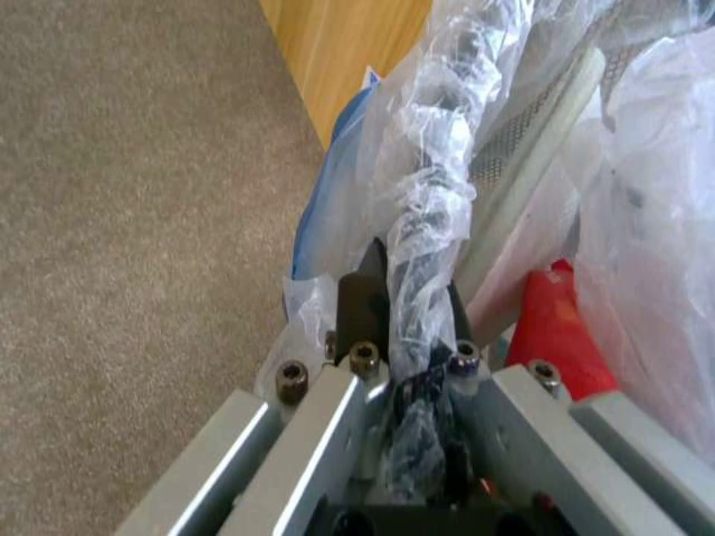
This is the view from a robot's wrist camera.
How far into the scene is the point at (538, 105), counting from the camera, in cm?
13.7 centimeters.
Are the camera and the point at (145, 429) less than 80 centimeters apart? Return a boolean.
True
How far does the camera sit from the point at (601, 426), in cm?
7.6 centimeters.
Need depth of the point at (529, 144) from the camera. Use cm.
13.5 centimeters.
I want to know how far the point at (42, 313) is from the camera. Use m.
0.342 meters.
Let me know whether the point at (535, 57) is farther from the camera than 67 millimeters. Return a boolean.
True
